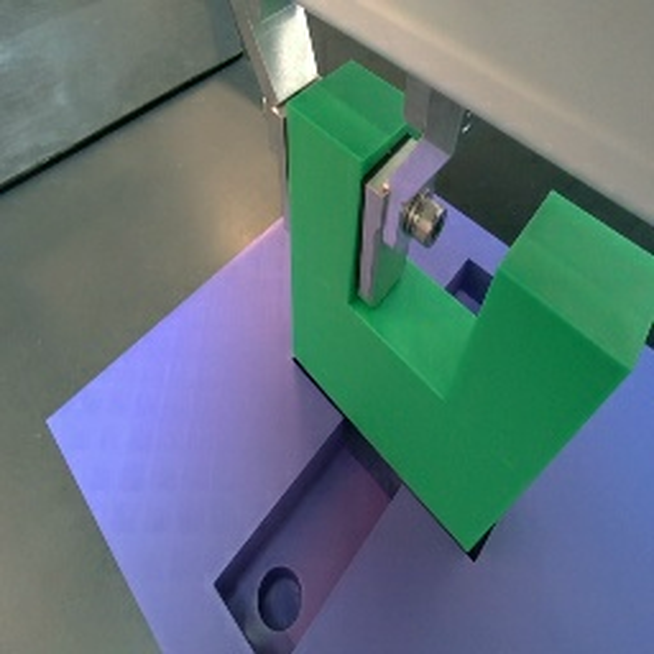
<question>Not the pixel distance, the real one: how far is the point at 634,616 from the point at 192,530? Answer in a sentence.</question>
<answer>In the real scene, the point at 634,616 and the point at 192,530 are separated by 170 millimeters, point to point.</answer>
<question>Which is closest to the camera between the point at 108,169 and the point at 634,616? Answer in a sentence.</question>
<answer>Of the point at 108,169 and the point at 634,616, the camera is closer to the point at 634,616.</answer>
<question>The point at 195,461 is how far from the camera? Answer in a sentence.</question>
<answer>The point at 195,461 lies at roughly 175 millimeters from the camera.</answer>
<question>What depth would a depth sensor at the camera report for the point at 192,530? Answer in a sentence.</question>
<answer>The camera is separated from the point at 192,530 by 161 millimeters.</answer>
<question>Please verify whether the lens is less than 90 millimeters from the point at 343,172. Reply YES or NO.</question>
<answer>NO</answer>
